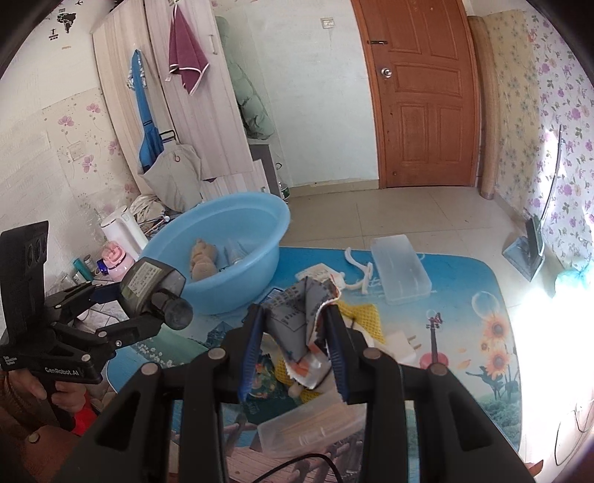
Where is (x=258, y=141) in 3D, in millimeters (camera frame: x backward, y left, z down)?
(-1282, 216, -675)

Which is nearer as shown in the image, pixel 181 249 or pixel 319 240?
pixel 181 249

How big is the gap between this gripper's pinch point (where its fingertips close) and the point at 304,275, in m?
0.177

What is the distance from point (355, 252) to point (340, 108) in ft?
4.407

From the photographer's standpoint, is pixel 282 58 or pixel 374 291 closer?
pixel 374 291

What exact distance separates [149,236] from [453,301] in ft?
3.418

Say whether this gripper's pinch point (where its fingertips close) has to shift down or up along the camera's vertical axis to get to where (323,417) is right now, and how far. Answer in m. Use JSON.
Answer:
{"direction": "down", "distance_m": 0.078}

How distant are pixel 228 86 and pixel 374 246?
2.619 ft

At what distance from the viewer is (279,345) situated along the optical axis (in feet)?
0.357

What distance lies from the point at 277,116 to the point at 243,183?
2.191ft

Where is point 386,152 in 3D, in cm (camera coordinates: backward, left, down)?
(-142.7, -65.8, -70.2)

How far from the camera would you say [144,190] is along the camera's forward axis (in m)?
1.041

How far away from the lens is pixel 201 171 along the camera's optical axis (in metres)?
0.958

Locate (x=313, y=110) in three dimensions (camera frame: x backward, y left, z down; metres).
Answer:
(-1.321, -0.133, -0.938)

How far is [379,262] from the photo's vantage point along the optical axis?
30.1 centimetres

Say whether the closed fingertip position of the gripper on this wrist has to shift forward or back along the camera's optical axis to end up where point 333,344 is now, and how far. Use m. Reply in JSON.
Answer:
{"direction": "back", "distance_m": 0.038}

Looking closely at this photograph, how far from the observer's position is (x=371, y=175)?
156.7 centimetres

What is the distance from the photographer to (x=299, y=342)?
0.350 ft

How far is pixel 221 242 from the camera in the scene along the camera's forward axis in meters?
0.423

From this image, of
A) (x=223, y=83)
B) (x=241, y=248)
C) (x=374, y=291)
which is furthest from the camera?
(x=223, y=83)

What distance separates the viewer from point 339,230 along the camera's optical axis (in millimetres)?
1311

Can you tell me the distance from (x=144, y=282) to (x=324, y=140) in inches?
61.16

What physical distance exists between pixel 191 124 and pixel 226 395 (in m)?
1.037

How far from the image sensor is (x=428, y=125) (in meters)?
1.218

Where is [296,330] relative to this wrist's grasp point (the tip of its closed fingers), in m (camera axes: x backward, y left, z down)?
(0.019, 0.000, 0.003)

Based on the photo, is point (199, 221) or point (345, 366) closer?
point (345, 366)

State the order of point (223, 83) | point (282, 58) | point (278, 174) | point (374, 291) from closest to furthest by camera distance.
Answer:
point (374, 291) → point (223, 83) → point (282, 58) → point (278, 174)
